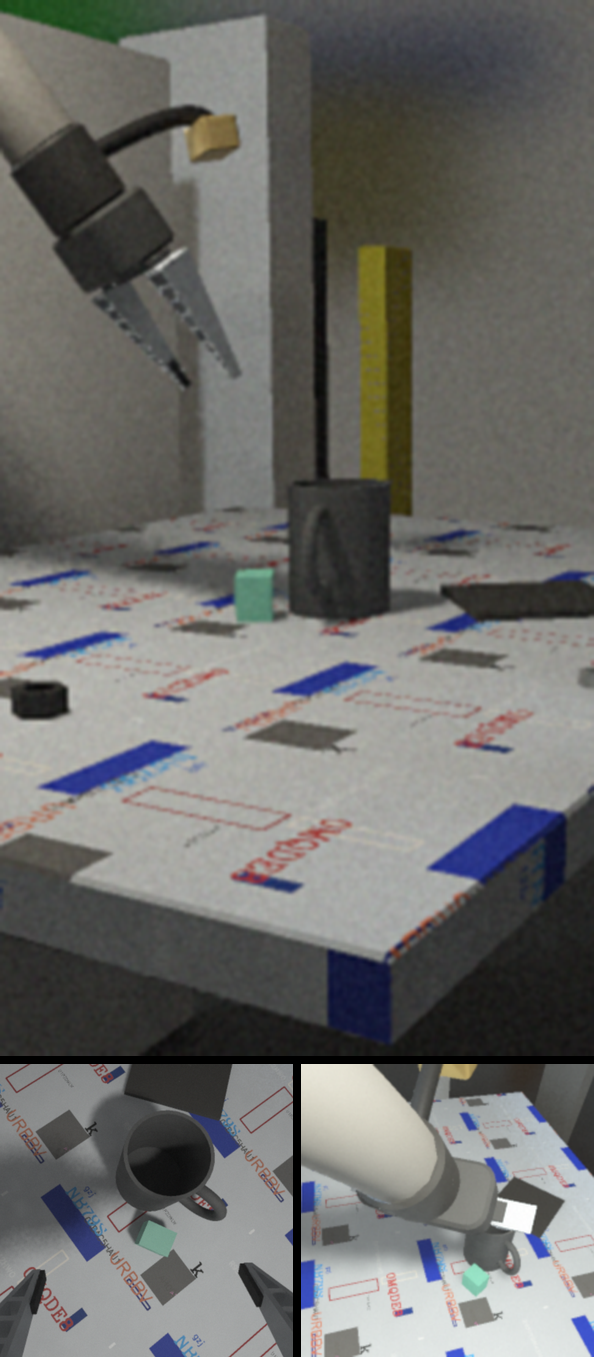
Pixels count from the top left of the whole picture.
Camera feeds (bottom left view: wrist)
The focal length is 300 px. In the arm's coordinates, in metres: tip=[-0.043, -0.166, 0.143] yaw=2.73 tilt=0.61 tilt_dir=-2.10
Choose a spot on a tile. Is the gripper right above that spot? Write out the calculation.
Tile: pixel (183, 1064)
Where the gripper would land if lowered straight down: (118, 1255)
Offset right in the image ≈ 0.078 m
Offset up in the image ≈ 0.204 m
Image right, in the arm's axes = (cos(yaw), sin(yaw)) = (cos(2.73), sin(2.73)) = (-0.916, 0.400)
Image up, in the arm's axes = (-sin(yaw), cos(yaw)) = (-0.400, -0.916)
Move = offset right × image right + offset up × image up = 0.078 × (-0.916, 0.400) + 0.204 × (-0.400, -0.916) = (-0.153, -0.156) m
New position = tip + move = (-0.043, -0.166) + (-0.153, -0.156) = (-0.196, -0.322) m
Length of the move = √((-0.153)² + (-0.156)²) = 0.219 m
Lined up (within 0.02 m)? 0.219 ≥ 0.02, so no
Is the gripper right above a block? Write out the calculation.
Block: pixel (156, 1238)
Where the gripper would land if lowered straight down: (118, 1255)
Offset right in the image ≈ 0.034 m
Offset up in the image ≈ 0.016 m
Image right, in the arm's axes = (cos(yaw), sin(yaw)) = (cos(2.73), sin(2.73)) = (-0.916, 0.400)
Image up, in the arm's axes = (-sin(yaw), cos(yaw)) = (-0.400, -0.916)
Move = offset right × image right + offset up × image up = 0.034 × (-0.916, 0.400) + 0.016 × (-0.400, -0.916) = (-0.038, -0.001) m
New position = tip + move = (-0.043, -0.166) + (-0.038, -0.001) = (-0.081, -0.167) m
Length of the move = √((-0.038)² + (-0.001)²) = 0.038 m
Lined up (within 0.02 m)? 0.038 ≥ 0.02, so no
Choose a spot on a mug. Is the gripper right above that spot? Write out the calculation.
Mug: pixel (168, 1165)
Where the gripper would land if lowered straight down: (118, 1255)
Offset right in the image ≈ 0.056 m
Offset up in the image ≈ 0.091 m
Image right, in the arm's axes = (cos(yaw), sin(yaw)) = (cos(2.73), sin(2.73)) = (-0.916, 0.400)
Image up, in the arm's axes = (-sin(yaw), cos(yaw)) = (-0.400, -0.916)
Move = offset right × image right + offset up × image up = 0.056 × (-0.916, 0.400) + 0.091 × (-0.400, -0.916) = (-0.088, -0.061) m
New position = tip + move = (-0.043, -0.166) + (-0.088, -0.061) = (-0.131, -0.227) m
Length of the move = √((-0.088)² + (-0.061)²) = 0.107 m
Lined up (within 0.02 m)? 0.107 ≥ 0.02, so no
